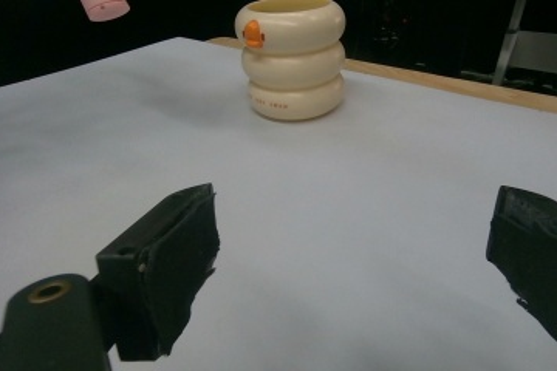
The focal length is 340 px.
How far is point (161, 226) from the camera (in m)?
0.067
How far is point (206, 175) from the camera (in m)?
0.270
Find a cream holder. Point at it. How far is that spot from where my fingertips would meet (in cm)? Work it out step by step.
Where the fingertips would meet: at (344, 204), depth ~ 11.2 cm
Cream holder: at (290, 30), depth ~ 27.9 cm
Ahead = object depth - fingertip depth = 27.9 - 11.2 = 16.7 cm
Right of the fingertips ~ -3.2 cm
Down from the fingertips ~ -13.5 cm
Total distance = sqrt(ahead**2 + right**2 + down**2) = sqrt(16.7**2 + (-3.2)**2 + (-13.5)**2) = 21.7 cm
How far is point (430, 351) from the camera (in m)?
0.153
